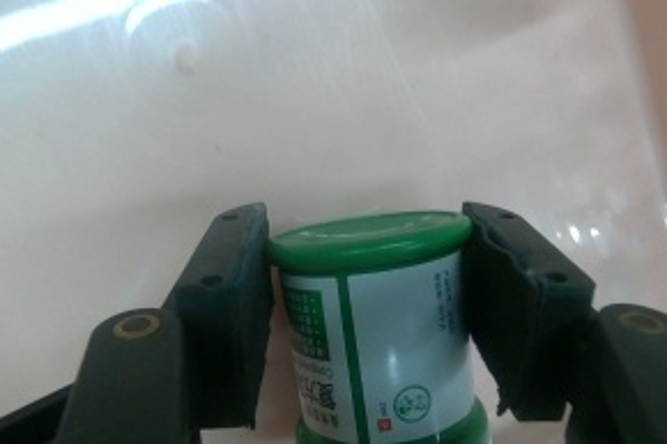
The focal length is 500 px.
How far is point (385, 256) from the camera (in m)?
0.085
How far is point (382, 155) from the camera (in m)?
0.115
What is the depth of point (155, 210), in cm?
11.0
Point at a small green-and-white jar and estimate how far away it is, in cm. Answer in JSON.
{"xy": [385, 355], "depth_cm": 8.9}
